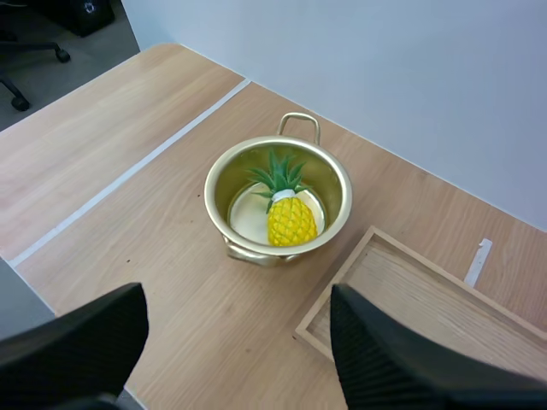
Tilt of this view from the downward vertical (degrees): 33
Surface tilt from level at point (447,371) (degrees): 62
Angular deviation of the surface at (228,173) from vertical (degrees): 10
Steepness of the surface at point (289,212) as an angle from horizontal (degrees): 7
